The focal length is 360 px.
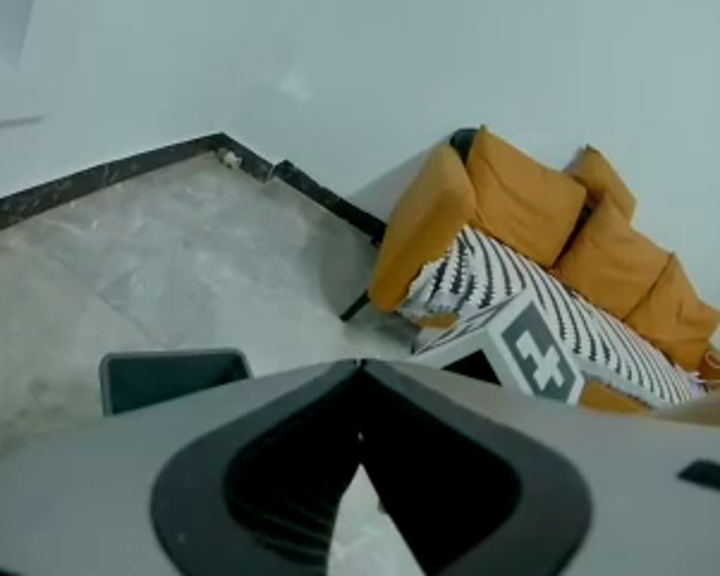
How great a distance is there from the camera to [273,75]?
123.5cm

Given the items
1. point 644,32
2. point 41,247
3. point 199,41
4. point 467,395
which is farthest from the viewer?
point 644,32

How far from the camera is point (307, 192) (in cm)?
152.1

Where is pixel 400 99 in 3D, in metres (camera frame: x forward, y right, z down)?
(1.239, 0.159, -0.713)

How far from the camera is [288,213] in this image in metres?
1.363

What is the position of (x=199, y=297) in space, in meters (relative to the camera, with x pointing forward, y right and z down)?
(0.865, -0.392, 0.035)

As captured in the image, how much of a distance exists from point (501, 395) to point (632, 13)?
1662mm

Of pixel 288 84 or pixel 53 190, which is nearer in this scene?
pixel 53 190

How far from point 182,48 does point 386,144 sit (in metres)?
0.835

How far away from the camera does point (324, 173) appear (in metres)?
1.454

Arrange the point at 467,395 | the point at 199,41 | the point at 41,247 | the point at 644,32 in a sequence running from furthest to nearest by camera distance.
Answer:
the point at 644,32 → the point at 199,41 → the point at 41,247 → the point at 467,395

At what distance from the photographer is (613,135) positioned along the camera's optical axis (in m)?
1.195

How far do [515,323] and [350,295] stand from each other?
3.464 ft

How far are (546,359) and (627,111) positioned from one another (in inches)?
60.98

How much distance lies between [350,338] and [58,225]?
2.708ft

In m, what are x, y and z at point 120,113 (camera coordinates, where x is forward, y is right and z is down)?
(0.735, -0.612, -0.406)

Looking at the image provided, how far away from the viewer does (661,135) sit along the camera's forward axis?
3.800ft

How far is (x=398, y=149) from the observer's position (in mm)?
1352

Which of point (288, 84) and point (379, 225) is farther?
point (379, 225)

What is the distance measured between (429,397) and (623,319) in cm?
167.4

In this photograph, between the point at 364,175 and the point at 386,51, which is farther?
the point at 364,175

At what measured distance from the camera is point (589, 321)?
1.181 meters

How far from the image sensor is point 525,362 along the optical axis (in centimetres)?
15.7
